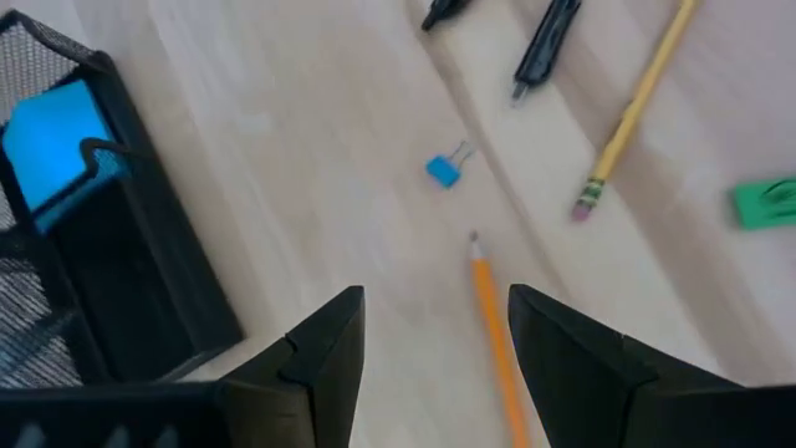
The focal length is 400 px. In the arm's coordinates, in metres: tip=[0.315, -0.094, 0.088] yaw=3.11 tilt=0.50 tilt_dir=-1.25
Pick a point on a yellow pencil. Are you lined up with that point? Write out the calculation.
Yellow pencil: pixel (617, 144)
Where the gripper would land: (457, 288)
Offset right in the picture ≈ 0.076 m
Offset up in the picture ≈ 0.066 m
Picture right, in the arm's axes = (cos(yaw), sin(yaw)) = (cos(3.11), sin(3.11)) = (-1.000, 0.032)
Picture up, in the arm's axes = (-sin(yaw), cos(yaw)) = (-0.032, -1.000)
Move = offset right × picture right + offset up × picture up = 0.076 × (-1.000, 0.032) + 0.066 × (-0.032, -1.000) = (-0.078, -0.064) m
New position = tip + move = (0.315, -0.094) + (-0.078, -0.064) = (0.237, -0.158) m
Length of the move = √((-0.078)² + (-0.064)²) = 0.101 m
Lined up (within 0.02 m)? 0.101 ≥ 0.02, so no
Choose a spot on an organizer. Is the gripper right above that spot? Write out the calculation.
Organizer: pixel (117, 316)
Where the gripper would land: (457, 288)
Offset right in the picture ≈ -0.185 m
Offset up in the picture ≈ -0.017 m
Picture right, in the arm's axes = (cos(yaw), sin(yaw)) = (cos(3.11), sin(3.11)) = (-1.000, 0.032)
Picture up, in the arm's axes = (-sin(yaw), cos(yaw)) = (-0.032, -1.000)
Move = offset right × picture right + offset up × picture up = -0.185 × (-1.000, 0.032) + (-0.017) × (-0.032, -1.000) = (0.186, 0.011) m
New position = tip + move = (0.315, -0.094) + (0.186, 0.011) = (0.501, -0.083) m
Length of the move = √(0.186² + 0.011²) = 0.186 m
Lined up (within 0.02 m)? 0.186 ≥ 0.02, so no
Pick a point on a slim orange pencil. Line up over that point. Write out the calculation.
Slim orange pencil: pixel (481, 273)
Where the gripper would land: (457, 288)
Offset right in the picture ≈ 0.013 m
Offset up in the picture ≈ 0.007 m
Picture right, in the arm's axes = (cos(yaw), sin(yaw)) = (cos(3.11), sin(3.11)) = (-1.000, 0.032)
Picture up, in the arm's axes = (-sin(yaw), cos(yaw)) = (-0.032, -1.000)
Move = offset right × picture right + offset up × picture up = 0.013 × (-1.000, 0.032) + 0.007 × (-0.032, -1.000) = (-0.013, -0.007) m
New position = tip + move = (0.315, -0.094) + (-0.013, -0.007) = (0.302, -0.101) m
Length of the move = √((-0.013)² + (-0.007)²) = 0.015 m
Lined up already (within 0.02 m)? 0.015 < 0.02, so yes
